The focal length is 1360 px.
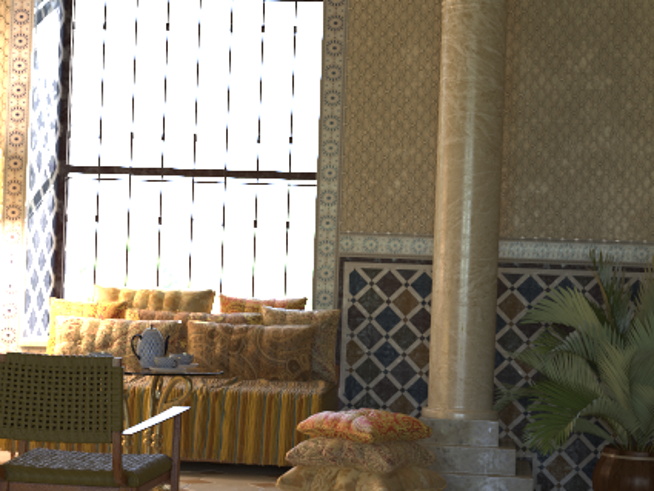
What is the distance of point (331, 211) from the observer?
12879 mm

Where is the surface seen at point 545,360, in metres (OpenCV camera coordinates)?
(1.81, 0.96, 11.21)

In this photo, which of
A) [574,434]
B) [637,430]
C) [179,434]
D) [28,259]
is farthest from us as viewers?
[28,259]

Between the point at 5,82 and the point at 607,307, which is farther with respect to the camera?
the point at 5,82

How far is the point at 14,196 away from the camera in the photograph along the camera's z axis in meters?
13.2

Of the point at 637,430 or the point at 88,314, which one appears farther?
the point at 88,314

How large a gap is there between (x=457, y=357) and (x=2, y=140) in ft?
16.2

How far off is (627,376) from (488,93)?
2.74 metres

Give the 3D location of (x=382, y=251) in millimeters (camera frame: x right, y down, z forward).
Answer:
(523, 60, 12809)

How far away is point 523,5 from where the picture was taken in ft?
41.9

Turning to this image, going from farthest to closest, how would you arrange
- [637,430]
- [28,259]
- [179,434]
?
[28,259], [637,430], [179,434]

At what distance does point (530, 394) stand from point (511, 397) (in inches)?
28.2

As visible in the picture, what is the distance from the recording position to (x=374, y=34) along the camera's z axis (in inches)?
509

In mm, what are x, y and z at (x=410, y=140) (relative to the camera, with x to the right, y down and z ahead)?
(783, -981, 12822)

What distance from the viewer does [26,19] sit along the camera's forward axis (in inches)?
524

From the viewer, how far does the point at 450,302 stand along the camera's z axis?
1182 centimetres

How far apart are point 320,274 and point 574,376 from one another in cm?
281

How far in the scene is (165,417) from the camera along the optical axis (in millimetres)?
6939

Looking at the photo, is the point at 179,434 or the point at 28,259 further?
the point at 28,259

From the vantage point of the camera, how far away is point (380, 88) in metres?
12.9

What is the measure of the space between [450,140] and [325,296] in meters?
2.00

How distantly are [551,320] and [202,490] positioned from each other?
10.9ft

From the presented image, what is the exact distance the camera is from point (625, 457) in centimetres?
1098
